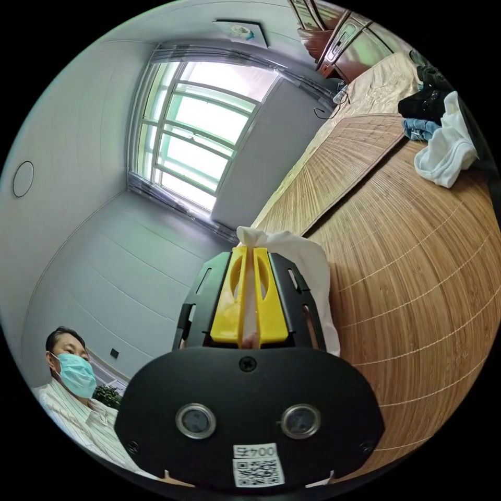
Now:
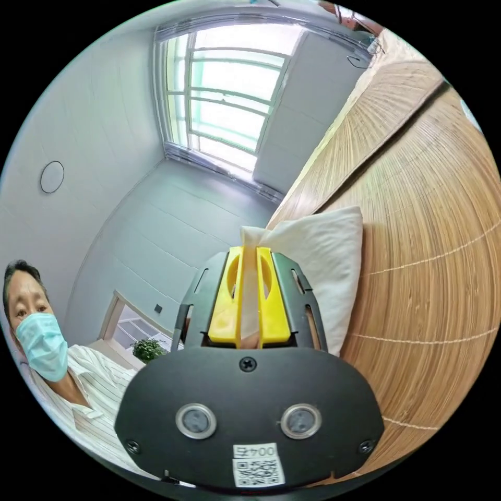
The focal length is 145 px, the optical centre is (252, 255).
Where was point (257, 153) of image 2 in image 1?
[217, 194]
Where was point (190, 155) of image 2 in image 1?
[152, 190]
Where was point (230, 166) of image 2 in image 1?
[190, 204]
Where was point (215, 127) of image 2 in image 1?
[180, 164]
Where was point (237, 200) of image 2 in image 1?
[194, 238]
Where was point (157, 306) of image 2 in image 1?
[113, 350]
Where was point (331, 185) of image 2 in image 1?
[299, 226]
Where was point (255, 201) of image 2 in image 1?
[212, 240]
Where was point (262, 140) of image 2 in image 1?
[223, 182]
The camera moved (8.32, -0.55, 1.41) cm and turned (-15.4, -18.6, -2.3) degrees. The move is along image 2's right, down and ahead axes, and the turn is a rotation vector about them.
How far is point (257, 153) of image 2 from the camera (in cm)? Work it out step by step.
Match in image 1: (217, 194)
Lens distortion: too large to triangulate
Depth by eye: about 185.8 cm
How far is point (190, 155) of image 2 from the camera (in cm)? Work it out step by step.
Match in image 1: (152, 190)
Lens distortion: too large to triangulate
Depth by eye: about 214.8 cm
